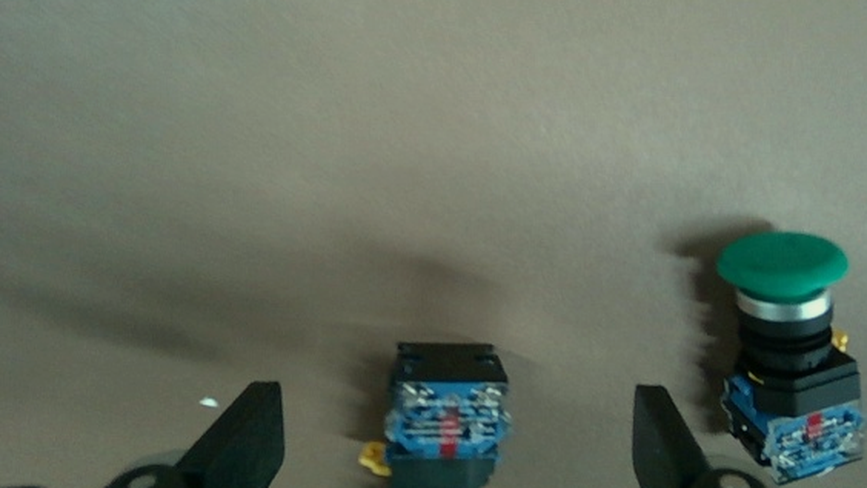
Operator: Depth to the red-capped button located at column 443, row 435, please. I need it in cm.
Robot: 17.4 centimetres
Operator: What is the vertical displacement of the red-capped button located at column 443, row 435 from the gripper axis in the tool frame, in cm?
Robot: Down: 0.8 centimetres
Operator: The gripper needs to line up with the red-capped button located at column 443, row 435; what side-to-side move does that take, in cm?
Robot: Left: 0.5 centimetres
